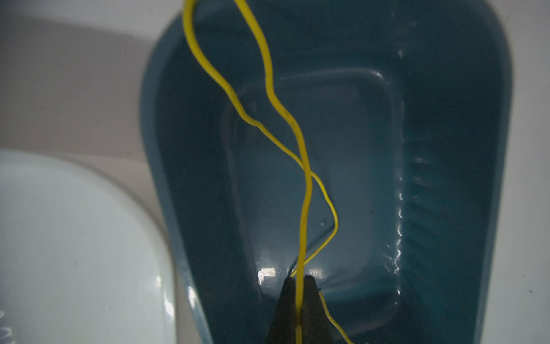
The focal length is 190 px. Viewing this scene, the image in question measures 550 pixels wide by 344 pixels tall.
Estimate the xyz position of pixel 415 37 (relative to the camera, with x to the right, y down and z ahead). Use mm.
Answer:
(70, -76, 109)

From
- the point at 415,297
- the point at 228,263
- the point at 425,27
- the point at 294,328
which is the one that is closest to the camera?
the point at 294,328

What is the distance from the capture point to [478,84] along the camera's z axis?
0.321ft

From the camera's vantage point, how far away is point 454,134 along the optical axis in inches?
4.64

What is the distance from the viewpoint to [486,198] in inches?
4.16

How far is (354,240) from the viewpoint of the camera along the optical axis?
0.531 ft

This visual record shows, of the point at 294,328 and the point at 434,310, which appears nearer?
the point at 294,328

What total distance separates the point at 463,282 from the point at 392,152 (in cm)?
9.3

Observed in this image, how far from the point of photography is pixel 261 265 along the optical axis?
15.9cm

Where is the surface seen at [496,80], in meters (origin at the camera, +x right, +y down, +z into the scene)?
(0.096, -0.044, 0.091)

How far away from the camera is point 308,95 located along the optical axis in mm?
139

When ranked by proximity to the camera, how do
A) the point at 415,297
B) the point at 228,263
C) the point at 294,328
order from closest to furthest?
the point at 294,328
the point at 228,263
the point at 415,297

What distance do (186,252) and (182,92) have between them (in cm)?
6.9

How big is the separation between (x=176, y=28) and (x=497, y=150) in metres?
0.153

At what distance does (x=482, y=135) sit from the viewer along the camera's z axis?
10.2 cm

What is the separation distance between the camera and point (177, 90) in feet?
0.269

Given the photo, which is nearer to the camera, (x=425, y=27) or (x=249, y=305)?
(x=425, y=27)

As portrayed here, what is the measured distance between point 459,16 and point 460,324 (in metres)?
0.173

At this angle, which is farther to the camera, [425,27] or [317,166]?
[317,166]

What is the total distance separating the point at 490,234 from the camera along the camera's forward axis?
108mm

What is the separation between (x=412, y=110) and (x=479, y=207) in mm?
72

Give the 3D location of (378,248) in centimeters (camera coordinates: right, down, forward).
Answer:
(7.4, 5.6, 16.5)

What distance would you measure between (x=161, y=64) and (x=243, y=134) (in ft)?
0.230
